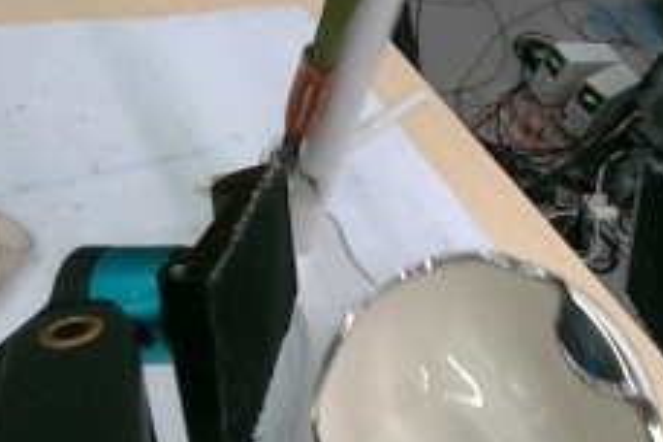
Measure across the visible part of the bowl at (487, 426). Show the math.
True span: about 12.2 cm
Opposite edges: (312, 421), (658, 421)
Apparent span = 658 - 312 = 346 px
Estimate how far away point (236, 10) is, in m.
0.481
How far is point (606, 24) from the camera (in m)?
2.300
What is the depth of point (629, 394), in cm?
21.9
